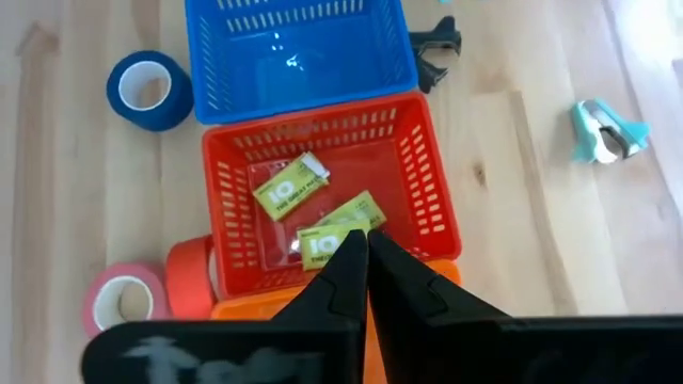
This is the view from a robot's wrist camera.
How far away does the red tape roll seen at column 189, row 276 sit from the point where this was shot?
219 mm

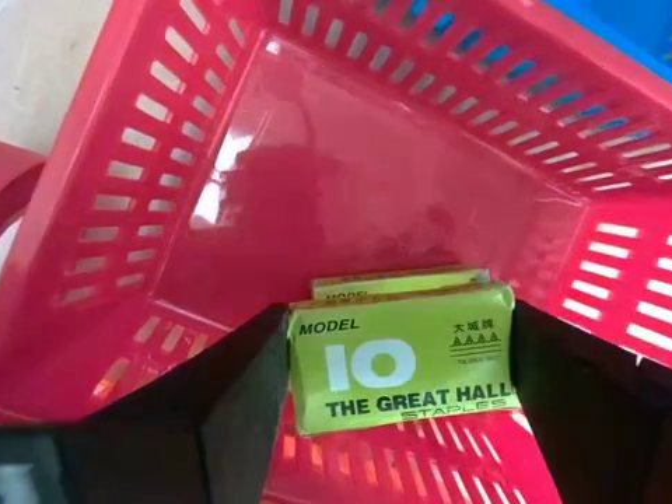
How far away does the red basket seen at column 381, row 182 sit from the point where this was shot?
143 mm

